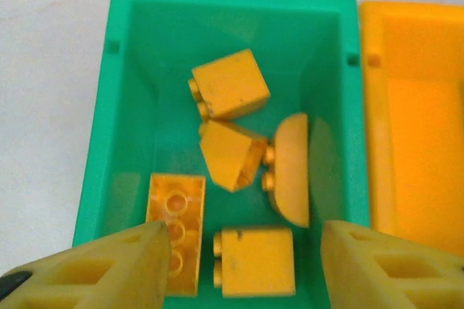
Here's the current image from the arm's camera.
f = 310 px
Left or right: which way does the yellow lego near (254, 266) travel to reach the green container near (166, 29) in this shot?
left
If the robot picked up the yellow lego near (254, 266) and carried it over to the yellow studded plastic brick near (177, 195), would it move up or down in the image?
up
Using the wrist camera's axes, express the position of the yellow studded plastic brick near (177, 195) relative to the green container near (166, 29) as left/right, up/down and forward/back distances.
4 millimeters right / 92 millimeters down / 11 millimeters forward
